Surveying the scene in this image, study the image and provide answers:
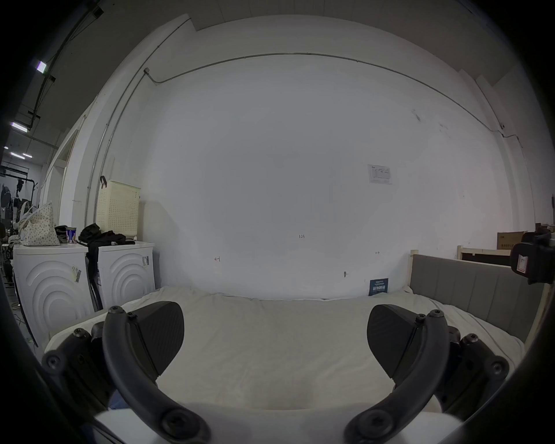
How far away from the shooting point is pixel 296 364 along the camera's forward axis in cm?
45.9

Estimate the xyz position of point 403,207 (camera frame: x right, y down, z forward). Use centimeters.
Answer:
(99.2, -11.9, 105.1)

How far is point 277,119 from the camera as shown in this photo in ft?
3.840

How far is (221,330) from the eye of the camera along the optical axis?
677mm

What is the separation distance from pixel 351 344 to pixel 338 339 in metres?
0.066

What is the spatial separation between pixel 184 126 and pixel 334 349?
184.1 cm

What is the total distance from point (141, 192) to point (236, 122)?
3.265 feet

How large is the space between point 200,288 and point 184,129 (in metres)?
1.326

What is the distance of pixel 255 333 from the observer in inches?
26.65

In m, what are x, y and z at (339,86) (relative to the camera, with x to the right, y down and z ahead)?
(0.597, -1.316, 1.147)

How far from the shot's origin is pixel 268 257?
113.2 centimetres

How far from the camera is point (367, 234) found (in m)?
1.073

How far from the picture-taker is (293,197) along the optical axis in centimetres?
114.0

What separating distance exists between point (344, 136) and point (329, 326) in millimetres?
1327

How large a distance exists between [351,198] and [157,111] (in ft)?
6.452

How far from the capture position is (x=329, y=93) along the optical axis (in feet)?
3.798

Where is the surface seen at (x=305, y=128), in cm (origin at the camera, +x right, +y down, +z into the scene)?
(22.4, -75.2, 115.6)

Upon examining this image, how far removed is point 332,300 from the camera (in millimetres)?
1020
